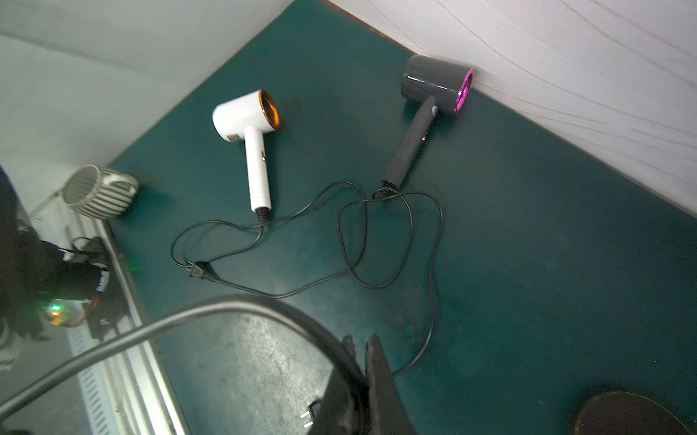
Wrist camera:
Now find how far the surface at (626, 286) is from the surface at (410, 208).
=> 30.9 centimetres
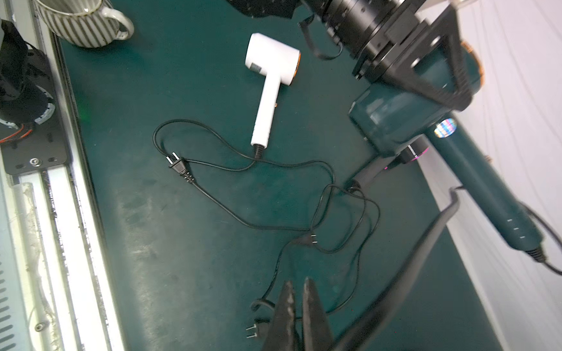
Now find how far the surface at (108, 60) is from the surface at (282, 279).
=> 46.1 centimetres
